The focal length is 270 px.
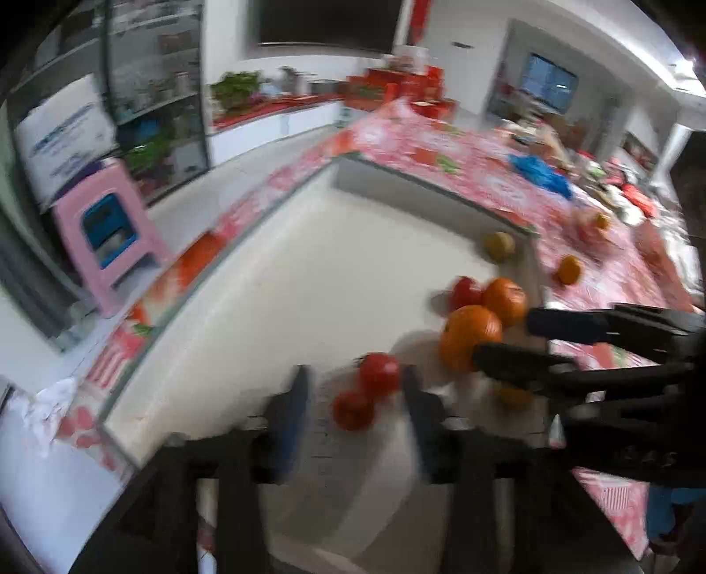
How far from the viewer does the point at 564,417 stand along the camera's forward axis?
6.3 centimetres

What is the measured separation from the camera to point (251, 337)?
15.0cm

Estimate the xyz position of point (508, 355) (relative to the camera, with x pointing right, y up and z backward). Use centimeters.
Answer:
(6.7, -2.3, -10.5)

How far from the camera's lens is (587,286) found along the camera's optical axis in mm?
247

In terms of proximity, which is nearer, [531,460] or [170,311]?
[531,460]

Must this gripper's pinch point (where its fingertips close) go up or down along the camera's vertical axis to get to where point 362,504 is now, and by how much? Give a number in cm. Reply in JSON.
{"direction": "down", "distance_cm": 6.1}

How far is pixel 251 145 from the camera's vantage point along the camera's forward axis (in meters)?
1.30

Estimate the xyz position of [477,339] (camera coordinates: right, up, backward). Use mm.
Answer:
(63, -19, -131)

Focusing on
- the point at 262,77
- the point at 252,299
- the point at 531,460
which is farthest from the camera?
the point at 262,77

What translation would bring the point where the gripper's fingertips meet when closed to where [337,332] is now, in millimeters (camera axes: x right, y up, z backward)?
(-10, 17, -31)

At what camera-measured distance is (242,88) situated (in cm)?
106.9

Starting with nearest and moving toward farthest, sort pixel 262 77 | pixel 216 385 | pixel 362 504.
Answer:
1. pixel 362 504
2. pixel 216 385
3. pixel 262 77

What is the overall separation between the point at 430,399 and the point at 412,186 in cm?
20.7

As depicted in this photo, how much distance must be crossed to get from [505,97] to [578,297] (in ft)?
19.43

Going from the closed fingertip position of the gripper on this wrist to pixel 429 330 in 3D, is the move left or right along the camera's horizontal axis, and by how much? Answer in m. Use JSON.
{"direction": "right", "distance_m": 0.048}

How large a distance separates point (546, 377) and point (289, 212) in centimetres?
19.2

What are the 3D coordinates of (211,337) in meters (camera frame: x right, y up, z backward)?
(-0.086, -0.021, -0.145)

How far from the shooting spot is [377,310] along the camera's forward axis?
0.18 metres

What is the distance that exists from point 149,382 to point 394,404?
13.1 centimetres

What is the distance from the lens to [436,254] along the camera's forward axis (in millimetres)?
221

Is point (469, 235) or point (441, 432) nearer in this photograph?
point (441, 432)

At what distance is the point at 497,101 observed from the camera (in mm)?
3757

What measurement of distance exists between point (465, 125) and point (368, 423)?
389.3 centimetres

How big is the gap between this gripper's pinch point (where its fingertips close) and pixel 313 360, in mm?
29

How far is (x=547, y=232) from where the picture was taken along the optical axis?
29.9cm

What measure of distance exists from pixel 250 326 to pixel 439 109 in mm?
2790

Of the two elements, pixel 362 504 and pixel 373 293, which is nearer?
pixel 362 504
